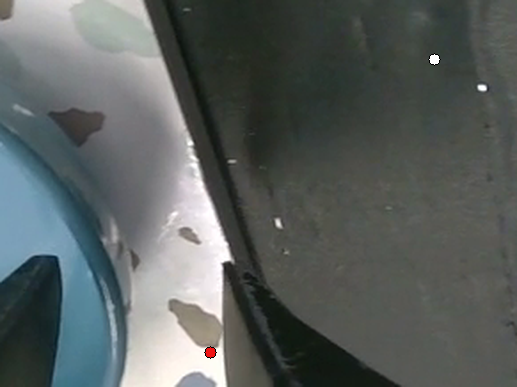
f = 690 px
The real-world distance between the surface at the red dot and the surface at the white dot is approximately 10 cm.
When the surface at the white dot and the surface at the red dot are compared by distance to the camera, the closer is the surface at the white dot.
